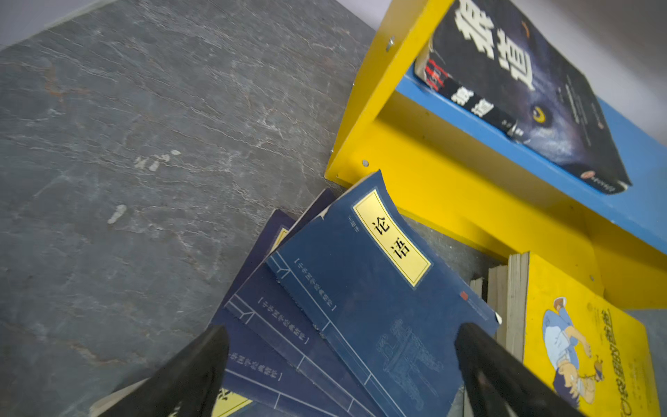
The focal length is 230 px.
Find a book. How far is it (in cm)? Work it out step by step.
Location: (383, 297)
Edges: (319, 215), (459, 386)
Apparent span = √((459 − 319)² + (386 − 215)²) = 221 px
True span ≈ 18.2 cm
Depth = focal length × true span ÷ apparent span = 230 × 18.2 ÷ 221 = 18.9 cm
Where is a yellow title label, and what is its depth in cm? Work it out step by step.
Location: (406, 256)
Edges: (362, 198), (422, 276)
Apparent span = √((422 − 362)² + (276 − 198)²) = 98 px
True span ≈ 9.0 cm
Depth = focal length × true span ÷ apparent span = 230 × 9.0 ÷ 98 = 21.1 cm
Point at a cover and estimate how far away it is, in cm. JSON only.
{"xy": [587, 353], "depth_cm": 24.4}
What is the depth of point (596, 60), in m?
0.403
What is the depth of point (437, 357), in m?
0.202
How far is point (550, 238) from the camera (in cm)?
38.6
